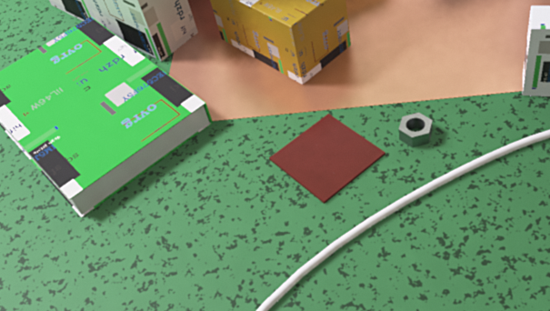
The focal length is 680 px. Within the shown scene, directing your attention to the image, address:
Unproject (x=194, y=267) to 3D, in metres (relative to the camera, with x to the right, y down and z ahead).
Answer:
(-0.064, 0.089, 0.537)

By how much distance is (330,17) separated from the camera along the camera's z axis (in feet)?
2.085

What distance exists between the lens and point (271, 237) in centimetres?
54.3

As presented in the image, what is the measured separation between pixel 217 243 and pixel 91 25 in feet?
1.053

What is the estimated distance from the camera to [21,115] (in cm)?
65.6

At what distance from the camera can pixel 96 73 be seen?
67.9cm

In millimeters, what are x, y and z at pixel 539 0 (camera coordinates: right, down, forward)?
(264, -155, 676)

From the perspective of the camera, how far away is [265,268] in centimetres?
52.5

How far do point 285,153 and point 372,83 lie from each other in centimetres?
11.4

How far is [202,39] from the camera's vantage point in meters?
0.730

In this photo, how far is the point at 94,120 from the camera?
2.076 ft

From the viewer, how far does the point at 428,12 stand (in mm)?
694

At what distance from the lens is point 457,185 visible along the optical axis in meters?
0.545

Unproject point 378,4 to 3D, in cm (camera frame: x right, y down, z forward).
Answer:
(11.0, -16.0, 71.7)
